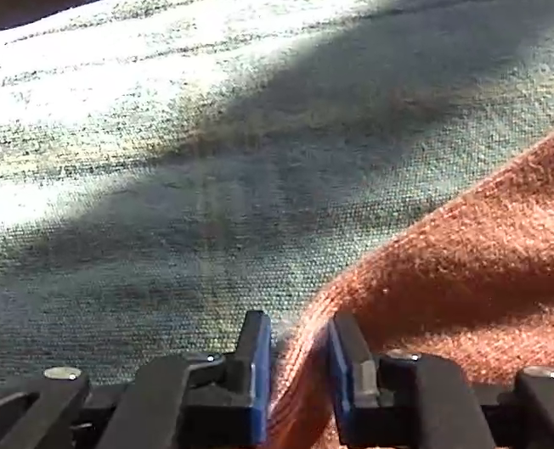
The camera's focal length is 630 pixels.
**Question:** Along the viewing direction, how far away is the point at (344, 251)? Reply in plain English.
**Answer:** I'd say 0.182 m.

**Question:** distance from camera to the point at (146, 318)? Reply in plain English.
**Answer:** Its depth is about 0.177 m.

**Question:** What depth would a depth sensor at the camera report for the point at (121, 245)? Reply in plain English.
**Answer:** About 0.196 m.

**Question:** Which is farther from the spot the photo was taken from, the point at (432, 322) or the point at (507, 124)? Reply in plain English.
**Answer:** the point at (507, 124)

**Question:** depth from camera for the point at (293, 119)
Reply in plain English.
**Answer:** Roughly 0.220 m from the viewpoint.

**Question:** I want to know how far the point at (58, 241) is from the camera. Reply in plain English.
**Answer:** It's roughly 0.200 m from the lens.

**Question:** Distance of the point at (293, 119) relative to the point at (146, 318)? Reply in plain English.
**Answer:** Roughly 0.088 m.

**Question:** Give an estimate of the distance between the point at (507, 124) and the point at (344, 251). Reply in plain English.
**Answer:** I get 0.073 m.

